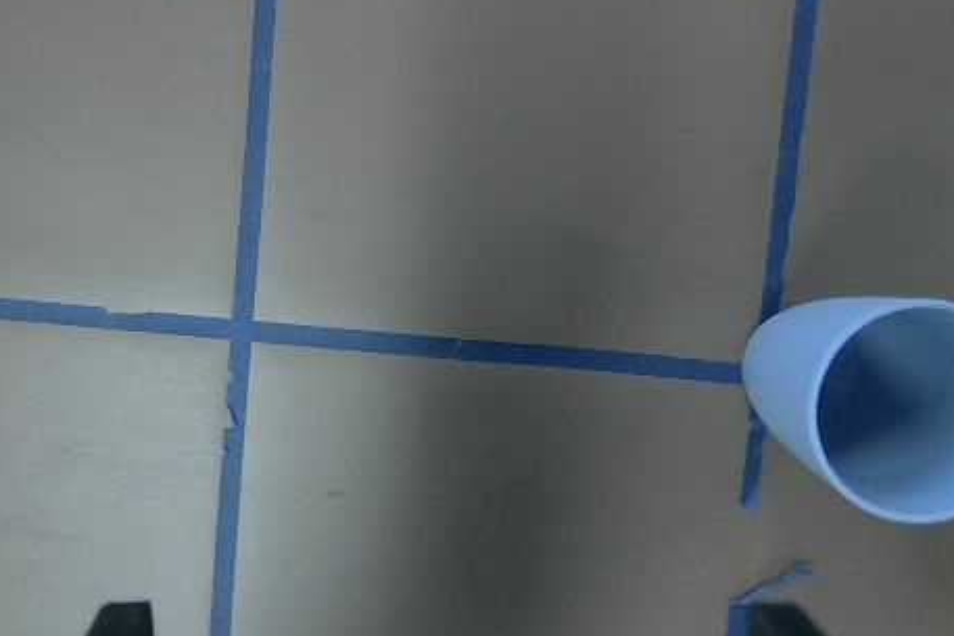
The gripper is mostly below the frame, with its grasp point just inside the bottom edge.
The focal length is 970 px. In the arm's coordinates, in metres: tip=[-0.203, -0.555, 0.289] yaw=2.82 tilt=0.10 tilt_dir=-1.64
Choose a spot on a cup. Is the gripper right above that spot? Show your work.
Cup: pixel (896, 395)
Spot straight below the gripper: (415, 391)
Gap right in the picture ~ 0.206 m
Gap up in the picture ~ -0.001 m
Picture right, in the arm's axes = (cos(yaw), sin(yaw)) = (cos(2.82), sin(2.82)) = (-0.949, 0.316)
Picture up, in the arm's axes = (-sin(yaw), cos(yaw)) = (-0.316, -0.949)
Move = gap right * picture right + gap up * picture up = 0.206 * (-0.949, 0.316) + (-0.001) * (-0.316, -0.949) = (-0.195, 0.066) m
Target = tip + move = (-0.203, -0.555) + (-0.195, 0.066) = (-0.398, -0.489) m
Length of the move = sqrt((-0.195)**2 + 0.066**2) = 0.206 m
Lined up (within 0.02 m)? 0.206 >= 0.02, so no
